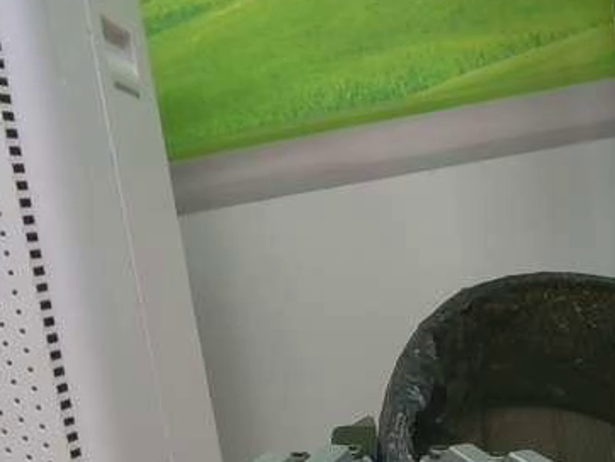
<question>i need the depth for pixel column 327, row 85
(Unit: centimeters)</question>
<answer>Approximately 104.0 cm</answer>
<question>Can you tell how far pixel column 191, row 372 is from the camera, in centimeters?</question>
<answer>Approximately 77.3 cm</answer>
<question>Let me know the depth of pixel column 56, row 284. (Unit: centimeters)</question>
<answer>Approximately 55.9 cm</answer>
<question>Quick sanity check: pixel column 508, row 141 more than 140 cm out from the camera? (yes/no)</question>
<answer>No</answer>
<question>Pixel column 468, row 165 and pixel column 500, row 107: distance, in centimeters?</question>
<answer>Approximately 9.6 cm</answer>
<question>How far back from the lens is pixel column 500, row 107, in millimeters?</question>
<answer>Approximately 992 mm</answer>
